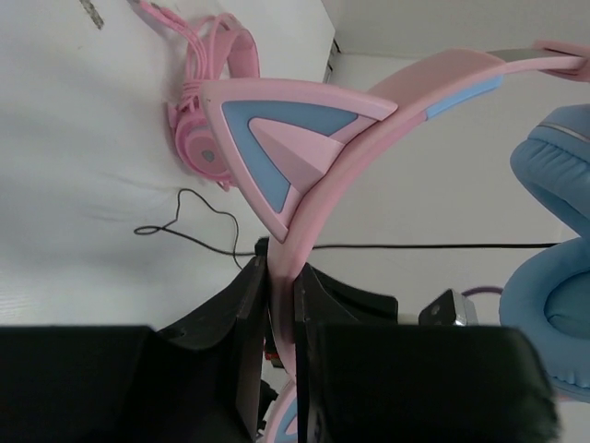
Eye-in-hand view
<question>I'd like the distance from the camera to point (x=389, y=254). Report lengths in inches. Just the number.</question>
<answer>33.4</answer>
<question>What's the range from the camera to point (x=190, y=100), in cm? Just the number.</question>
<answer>41.1</answer>
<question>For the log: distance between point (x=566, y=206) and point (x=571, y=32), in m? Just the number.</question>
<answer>0.692</answer>
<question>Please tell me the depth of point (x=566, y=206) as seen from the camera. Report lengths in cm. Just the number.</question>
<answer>14.5</answer>
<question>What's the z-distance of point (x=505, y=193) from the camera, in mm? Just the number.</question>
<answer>765</answer>
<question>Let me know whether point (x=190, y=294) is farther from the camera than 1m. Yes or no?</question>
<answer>No.</answer>
